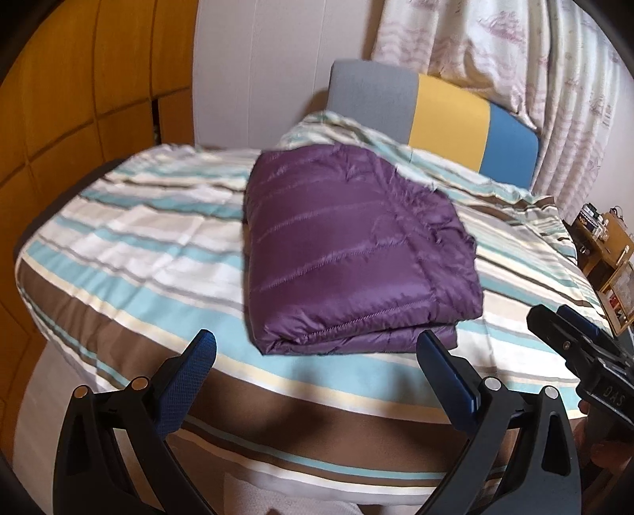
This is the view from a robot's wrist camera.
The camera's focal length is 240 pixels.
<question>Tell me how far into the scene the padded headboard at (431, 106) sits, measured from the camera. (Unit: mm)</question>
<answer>roughly 813 mm</answer>
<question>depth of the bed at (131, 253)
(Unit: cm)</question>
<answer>roughly 28.1 cm</answer>
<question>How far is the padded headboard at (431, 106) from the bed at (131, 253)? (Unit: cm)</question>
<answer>roughly 114.5 cm</answer>
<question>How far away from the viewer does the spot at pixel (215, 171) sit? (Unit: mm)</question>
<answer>roughly 461 mm</answer>
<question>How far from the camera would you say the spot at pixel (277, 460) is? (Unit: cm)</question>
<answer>roughly 14.6 cm</answer>
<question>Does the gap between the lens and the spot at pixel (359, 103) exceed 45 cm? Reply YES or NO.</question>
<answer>YES</answer>
